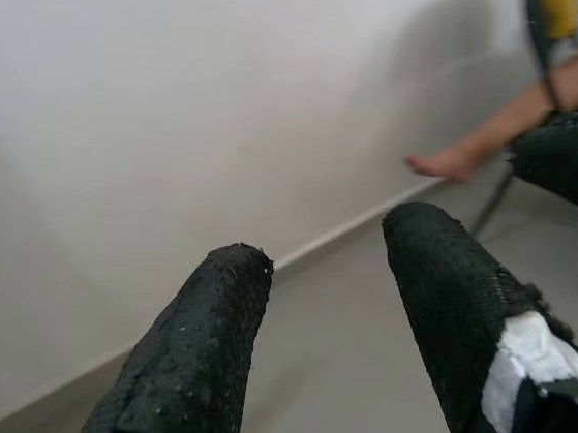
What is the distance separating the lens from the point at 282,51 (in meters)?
0.819

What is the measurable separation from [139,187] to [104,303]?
0.253 meters

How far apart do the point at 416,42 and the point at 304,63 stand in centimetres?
33.0

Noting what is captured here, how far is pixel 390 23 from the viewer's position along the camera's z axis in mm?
922

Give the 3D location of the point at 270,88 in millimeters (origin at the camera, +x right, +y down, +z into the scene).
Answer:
(-37, -253, 838)

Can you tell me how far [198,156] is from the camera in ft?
2.700

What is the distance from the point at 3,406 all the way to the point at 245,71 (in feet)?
2.622

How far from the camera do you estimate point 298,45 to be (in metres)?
0.830

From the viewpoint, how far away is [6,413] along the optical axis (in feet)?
2.776

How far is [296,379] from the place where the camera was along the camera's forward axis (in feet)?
2.916

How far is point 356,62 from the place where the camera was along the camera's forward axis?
0.921 m

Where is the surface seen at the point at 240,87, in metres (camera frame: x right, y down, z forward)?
(-0.092, -0.245, 0.807)

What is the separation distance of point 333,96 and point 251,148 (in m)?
0.222

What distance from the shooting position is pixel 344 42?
881 mm

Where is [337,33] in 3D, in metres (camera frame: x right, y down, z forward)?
(0.100, -0.375, 0.862)

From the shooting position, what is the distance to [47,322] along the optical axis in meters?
0.810

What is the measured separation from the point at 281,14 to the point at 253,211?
406 millimetres

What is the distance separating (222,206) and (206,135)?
159 mm
